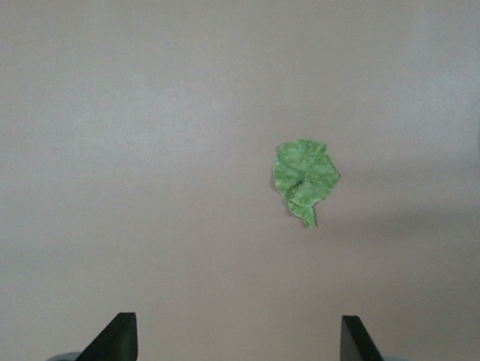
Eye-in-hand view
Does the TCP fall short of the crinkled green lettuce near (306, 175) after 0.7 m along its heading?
no
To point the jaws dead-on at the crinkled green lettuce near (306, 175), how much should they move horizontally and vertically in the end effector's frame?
right: 0.084 m; up: 0.070 m
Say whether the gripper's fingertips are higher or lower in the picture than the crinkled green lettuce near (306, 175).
lower
